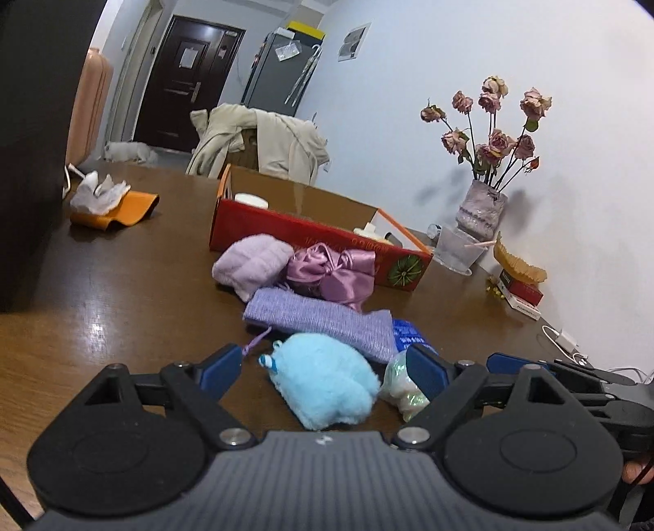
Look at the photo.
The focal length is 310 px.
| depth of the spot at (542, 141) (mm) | 715 |
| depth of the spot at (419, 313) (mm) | 434 |
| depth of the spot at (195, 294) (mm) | 284 |
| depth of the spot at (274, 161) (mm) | 1173 |
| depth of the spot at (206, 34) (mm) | 3176 |
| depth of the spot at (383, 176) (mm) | 1454 |
